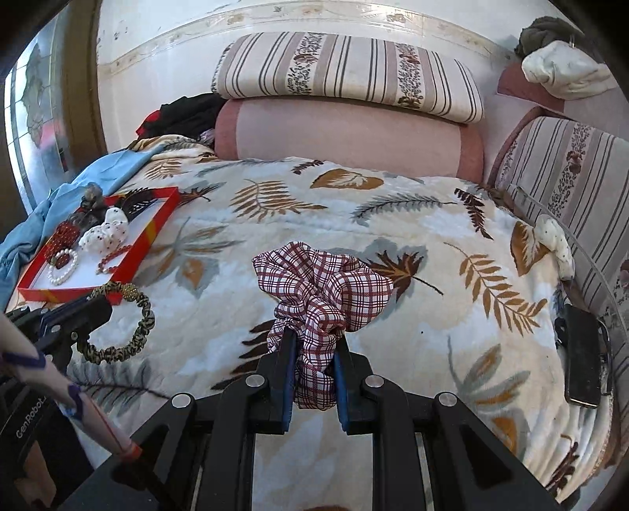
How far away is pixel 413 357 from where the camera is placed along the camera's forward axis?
0.188 meters

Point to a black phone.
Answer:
(584, 354)

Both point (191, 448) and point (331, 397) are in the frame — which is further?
point (331, 397)

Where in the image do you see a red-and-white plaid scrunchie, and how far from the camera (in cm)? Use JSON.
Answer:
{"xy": [326, 287], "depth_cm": 11.5}

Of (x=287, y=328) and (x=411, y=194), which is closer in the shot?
(x=287, y=328)

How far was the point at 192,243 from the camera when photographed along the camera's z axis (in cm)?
30.3

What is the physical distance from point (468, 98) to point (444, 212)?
0.375m

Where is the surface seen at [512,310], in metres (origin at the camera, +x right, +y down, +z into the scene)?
(0.258, 0.050, 0.225)

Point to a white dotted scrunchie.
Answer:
[556,244]

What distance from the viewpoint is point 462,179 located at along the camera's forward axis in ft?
1.776

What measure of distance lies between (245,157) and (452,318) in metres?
0.643

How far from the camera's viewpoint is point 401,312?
0.756 feet

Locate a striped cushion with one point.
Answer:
[570,177]

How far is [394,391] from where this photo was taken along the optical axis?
7.3 centimetres

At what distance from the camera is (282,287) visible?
0.120 metres

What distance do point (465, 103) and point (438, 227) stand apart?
1.323 ft

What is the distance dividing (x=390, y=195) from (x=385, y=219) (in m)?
0.098

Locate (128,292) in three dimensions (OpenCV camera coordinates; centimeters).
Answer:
(-12.8, 1.5, 13.3)

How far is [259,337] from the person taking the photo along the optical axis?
0.203 m

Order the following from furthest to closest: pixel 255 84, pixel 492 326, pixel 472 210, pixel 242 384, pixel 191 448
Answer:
pixel 255 84 > pixel 472 210 > pixel 492 326 > pixel 242 384 > pixel 191 448

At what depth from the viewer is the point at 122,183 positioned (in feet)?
1.518
